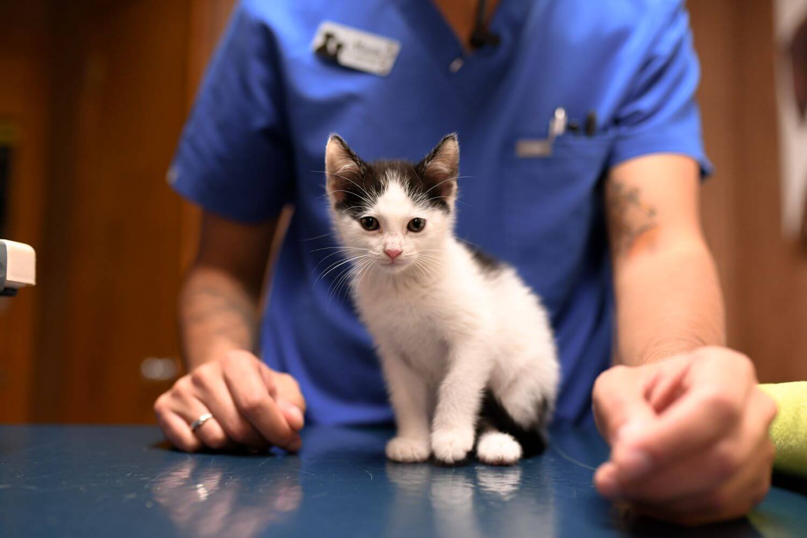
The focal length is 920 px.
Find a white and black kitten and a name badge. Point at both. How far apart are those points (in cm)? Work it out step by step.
White and black kitten: pixel (441, 311), depth ≈ 52.9 cm
Name badge: pixel (355, 48), depth ≈ 67.6 cm
Offset in the image plane ≈ 19.5 cm
Depth offset = 67.6 - 52.9 = 14.7 cm
Straight-line distance = √(offset in the image plane² + depth offset²) = √(19.5² + 14.7²) = 24.4 cm
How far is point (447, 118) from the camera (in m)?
0.68
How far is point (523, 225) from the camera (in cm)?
69.4
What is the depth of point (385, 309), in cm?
53.8
